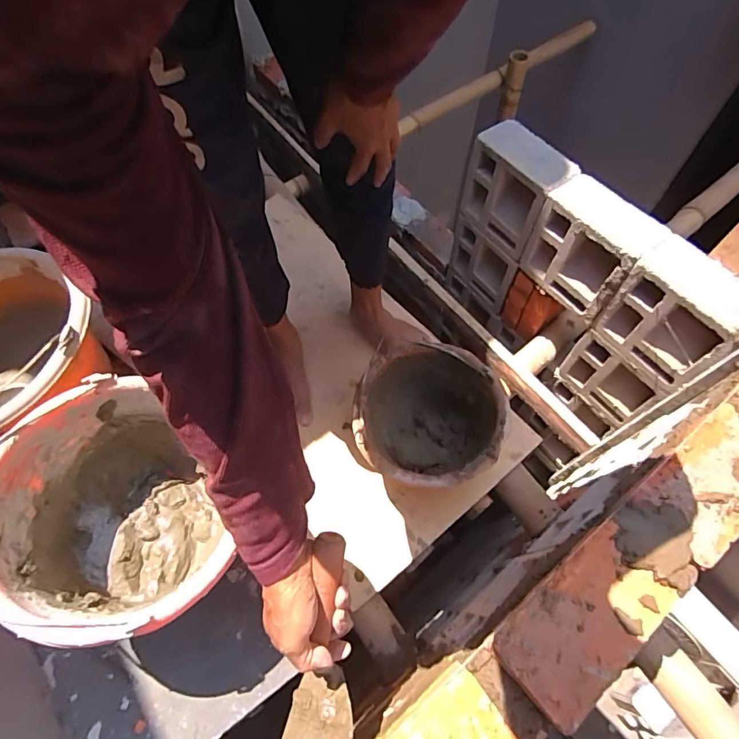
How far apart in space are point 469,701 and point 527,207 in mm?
834

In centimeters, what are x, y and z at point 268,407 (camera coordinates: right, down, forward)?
(-8.1, 3.1, 36.5)

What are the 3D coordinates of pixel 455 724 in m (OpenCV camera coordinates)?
(0.081, 0.336, 0.428)

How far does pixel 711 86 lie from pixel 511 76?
66.5cm

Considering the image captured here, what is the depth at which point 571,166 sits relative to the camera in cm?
84.7

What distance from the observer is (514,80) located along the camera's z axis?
60.91 inches

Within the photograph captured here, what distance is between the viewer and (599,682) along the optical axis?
438mm

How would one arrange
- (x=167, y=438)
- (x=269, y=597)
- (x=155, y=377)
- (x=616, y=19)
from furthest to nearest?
(x=616, y=19), (x=167, y=438), (x=269, y=597), (x=155, y=377)

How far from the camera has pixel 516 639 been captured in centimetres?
45.6

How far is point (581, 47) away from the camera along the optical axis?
5.594ft

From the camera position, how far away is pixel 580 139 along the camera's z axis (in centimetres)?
180.6

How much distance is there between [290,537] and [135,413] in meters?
0.241

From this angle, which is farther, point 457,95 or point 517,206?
point 457,95

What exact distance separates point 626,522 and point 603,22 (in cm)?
190.9

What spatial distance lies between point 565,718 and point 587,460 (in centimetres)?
84.6

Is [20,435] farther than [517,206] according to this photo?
No

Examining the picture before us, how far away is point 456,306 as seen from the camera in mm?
1081

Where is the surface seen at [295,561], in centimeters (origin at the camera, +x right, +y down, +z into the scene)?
(-6.7, 17.4, 41.2)

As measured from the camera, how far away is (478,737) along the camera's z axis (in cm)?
42.4

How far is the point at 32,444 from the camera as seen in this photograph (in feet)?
1.471

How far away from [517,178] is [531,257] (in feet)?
0.527

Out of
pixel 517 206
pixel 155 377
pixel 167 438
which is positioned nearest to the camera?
pixel 155 377

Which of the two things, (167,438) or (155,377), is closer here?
(155,377)
